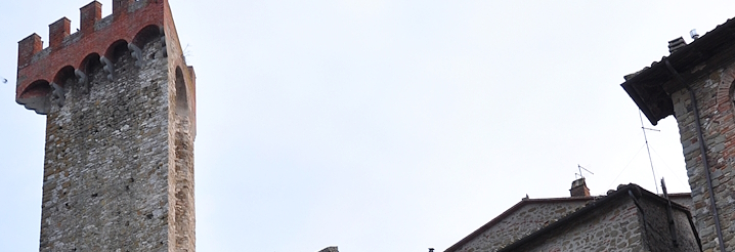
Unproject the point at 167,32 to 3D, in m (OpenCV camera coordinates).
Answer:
(-5.48, -2.57, 31.26)

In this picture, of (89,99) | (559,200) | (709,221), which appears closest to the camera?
(709,221)

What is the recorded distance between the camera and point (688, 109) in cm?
1843

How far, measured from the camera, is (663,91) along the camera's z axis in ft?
63.0

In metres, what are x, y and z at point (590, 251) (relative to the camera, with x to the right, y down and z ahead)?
(3.74, 2.10, 18.97)

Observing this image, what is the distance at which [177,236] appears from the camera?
93.8 ft

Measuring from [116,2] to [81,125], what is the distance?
380 cm

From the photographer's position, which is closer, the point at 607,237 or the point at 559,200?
the point at 607,237

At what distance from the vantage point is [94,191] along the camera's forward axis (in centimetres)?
3014

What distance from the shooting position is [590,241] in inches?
750

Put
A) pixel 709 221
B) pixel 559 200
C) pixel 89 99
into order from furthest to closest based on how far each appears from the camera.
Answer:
pixel 89 99 → pixel 559 200 → pixel 709 221

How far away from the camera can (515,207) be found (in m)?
26.9

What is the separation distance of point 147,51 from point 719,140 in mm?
18006

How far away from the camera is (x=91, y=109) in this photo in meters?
31.8

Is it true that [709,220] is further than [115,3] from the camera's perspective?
No

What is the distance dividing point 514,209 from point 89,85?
42.6ft

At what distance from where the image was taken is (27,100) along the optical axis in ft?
110

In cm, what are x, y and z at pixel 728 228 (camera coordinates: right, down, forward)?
(545, 155, 1705)

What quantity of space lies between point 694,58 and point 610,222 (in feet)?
9.87

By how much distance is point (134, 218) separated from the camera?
2888 centimetres

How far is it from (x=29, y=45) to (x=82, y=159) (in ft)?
18.5

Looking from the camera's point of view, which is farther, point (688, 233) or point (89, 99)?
point (89, 99)

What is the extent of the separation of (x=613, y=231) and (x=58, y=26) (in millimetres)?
21032
